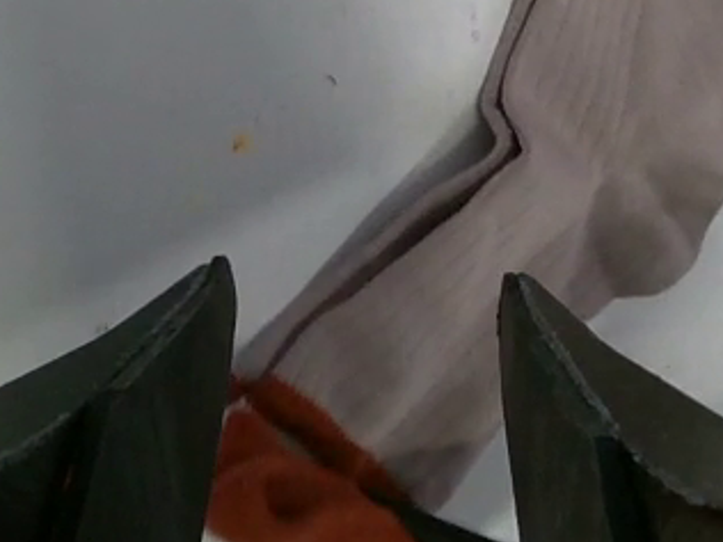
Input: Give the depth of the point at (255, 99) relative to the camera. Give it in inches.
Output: 7
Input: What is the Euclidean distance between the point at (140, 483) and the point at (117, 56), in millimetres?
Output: 77
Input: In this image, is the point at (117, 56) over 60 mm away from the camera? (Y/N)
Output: Y
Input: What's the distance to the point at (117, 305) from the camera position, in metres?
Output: 0.17
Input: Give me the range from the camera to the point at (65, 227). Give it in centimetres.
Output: 16
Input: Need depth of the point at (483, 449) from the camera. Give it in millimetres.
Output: 249
